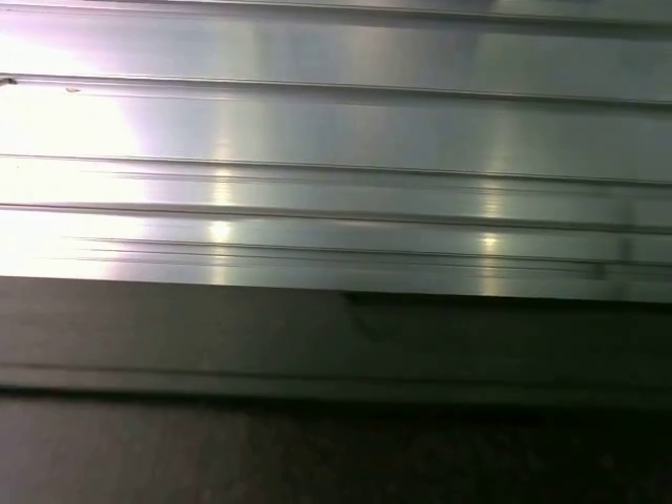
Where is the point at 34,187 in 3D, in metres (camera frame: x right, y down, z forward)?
(-0.165, -0.038, 0.224)

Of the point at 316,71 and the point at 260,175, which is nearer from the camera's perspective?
the point at 316,71

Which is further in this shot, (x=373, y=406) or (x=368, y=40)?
(x=368, y=40)

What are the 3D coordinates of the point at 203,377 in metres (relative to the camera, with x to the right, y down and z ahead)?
(-0.058, 0.053, 0.182)

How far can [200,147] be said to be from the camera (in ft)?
0.699

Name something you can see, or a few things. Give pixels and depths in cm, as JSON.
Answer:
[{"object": "ribbed metal table", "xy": [336, 138], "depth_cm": 21.3}]

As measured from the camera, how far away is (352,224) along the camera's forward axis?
0.775 feet

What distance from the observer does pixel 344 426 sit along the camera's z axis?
168mm

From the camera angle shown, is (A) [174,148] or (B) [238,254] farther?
(B) [238,254]

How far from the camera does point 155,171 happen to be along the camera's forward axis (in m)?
0.218

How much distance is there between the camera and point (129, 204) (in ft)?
0.758

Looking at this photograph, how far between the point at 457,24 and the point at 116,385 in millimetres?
227

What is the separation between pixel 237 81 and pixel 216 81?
0.011m

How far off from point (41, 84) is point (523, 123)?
24.5cm

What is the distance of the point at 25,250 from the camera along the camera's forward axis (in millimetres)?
242

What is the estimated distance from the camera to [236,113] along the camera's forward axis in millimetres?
209

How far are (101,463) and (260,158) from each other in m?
0.153

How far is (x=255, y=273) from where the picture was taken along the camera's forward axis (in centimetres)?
22.5
